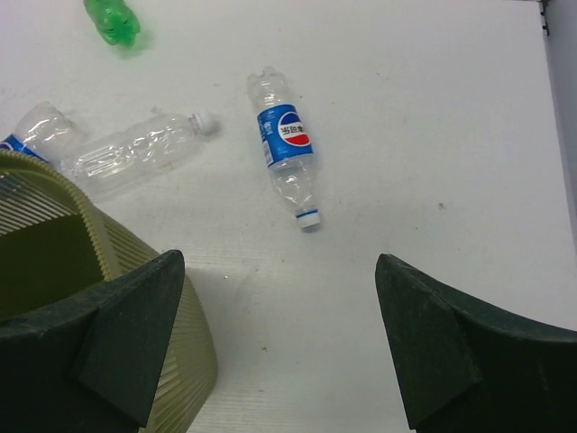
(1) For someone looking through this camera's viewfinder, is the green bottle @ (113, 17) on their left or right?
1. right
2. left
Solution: 2
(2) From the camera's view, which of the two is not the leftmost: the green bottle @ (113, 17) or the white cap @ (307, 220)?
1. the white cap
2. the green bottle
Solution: 1
